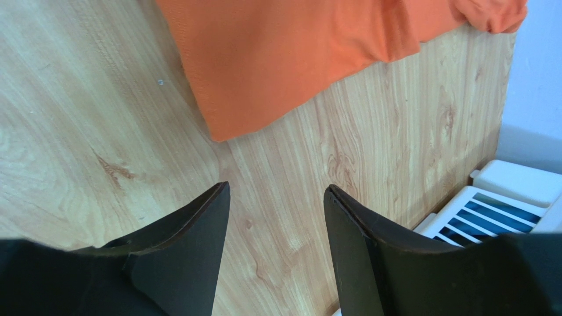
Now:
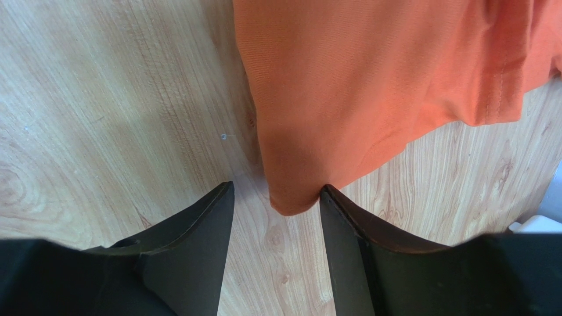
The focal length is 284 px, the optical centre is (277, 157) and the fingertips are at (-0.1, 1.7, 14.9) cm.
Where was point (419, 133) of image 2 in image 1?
[339, 72]
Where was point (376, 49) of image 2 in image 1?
out of view
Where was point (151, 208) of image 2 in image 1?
[105, 149]
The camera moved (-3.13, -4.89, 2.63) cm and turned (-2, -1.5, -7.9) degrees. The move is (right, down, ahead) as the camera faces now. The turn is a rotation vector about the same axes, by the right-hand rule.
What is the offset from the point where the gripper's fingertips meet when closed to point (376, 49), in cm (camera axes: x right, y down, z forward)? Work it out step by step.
In image 1: out of view, so can't triangulate
Depth ≈ 14.1 cm
Right of the camera = (x − centre x) × depth ÷ focal length = (376 − 277) × 14.1 ÷ 284 = 4.9 cm
Down from the camera = (y − centre y) × depth ÷ focal length = (49 − 157) × 14.1 ÷ 284 = -5.4 cm
Offset = (right, down, depth) − fingertips = (4.9, -5.4, 14.1) − (-0.1, 1.7, 14.9) = (5.0, -7.1, -0.8) cm
Is that point where the fingertips would close? no
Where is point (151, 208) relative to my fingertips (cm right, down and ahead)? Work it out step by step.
In image 1: (105, 149)
Lens distortion: small
With the camera's turn undone = (105, 149) rotated by (2, 1.5, 7.9) degrees = (118, 117)
Disparity in y = 117 − 208 = -91 px
Pixels from centre = 117 − 157 = -40 px
Depth = (focal length × move down − pixels from centre × move ahead) ÷ disparity = (284 × (-4.89) − (-40) × 2.63) ÷ (-91) = (-1388.76 − (-105.2)) ÷ (-91) = -1283.56 ÷ (-91) = 14.1 cm
Right of the camera = (x − centre x) × depth ÷ focal length = (151 − 277) × 14.1 ÷ 284 = -6.3 cm
Down from the camera = (y − centre y) × depth ÷ focal length = (208 − 157) × 14.1 ÷ 284 = 2.5 cm
Offset = (right, down, depth) − fingertips = (-6.3, 2.5, 14.1) − (-0.1, 1.7, 14.9) = (-6.2, 0.8, -0.8) cm
Is that point where the fingertips would close? no
